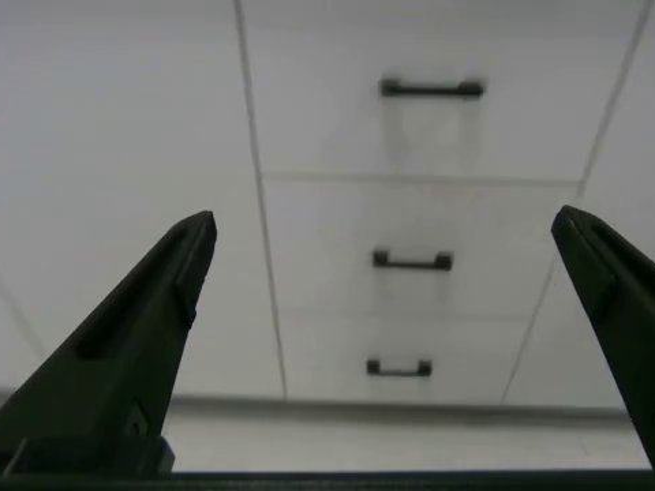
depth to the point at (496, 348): 64.9 cm.
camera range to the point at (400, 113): 47.0 cm.
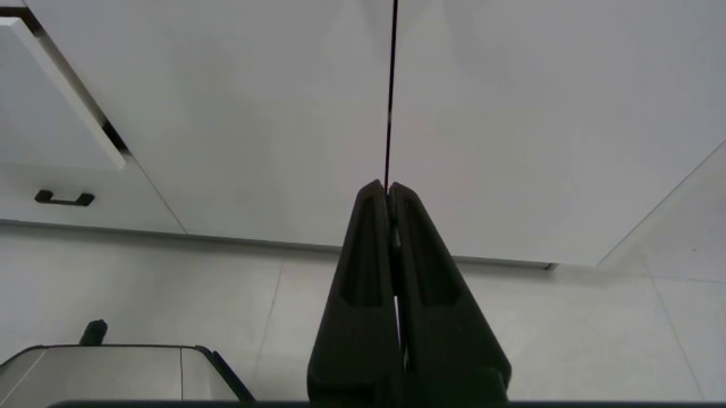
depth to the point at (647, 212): 49.0 cm.
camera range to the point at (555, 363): 63.8 cm.
